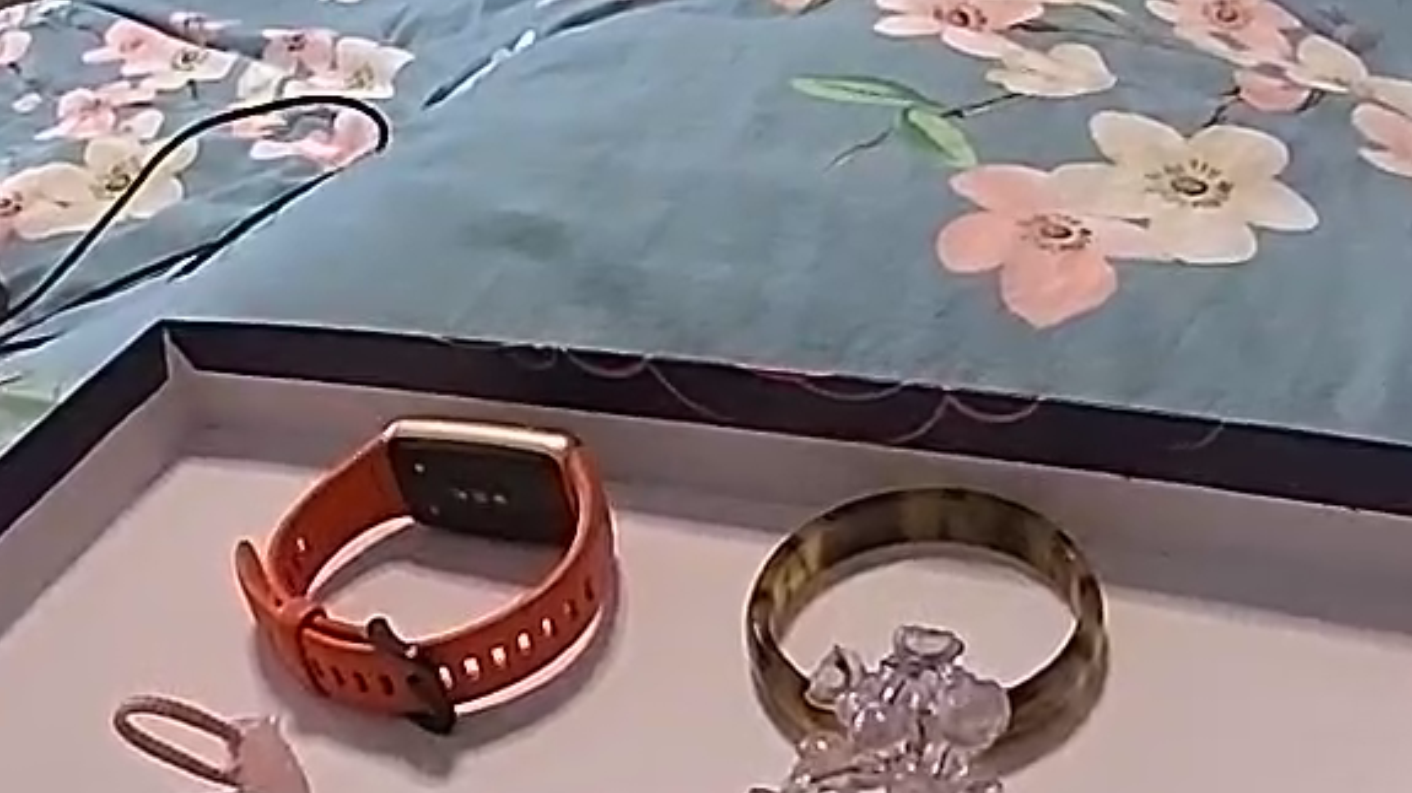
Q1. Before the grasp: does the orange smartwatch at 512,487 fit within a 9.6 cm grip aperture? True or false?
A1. true

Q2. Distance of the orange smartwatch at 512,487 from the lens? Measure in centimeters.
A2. approximately 29.2 cm

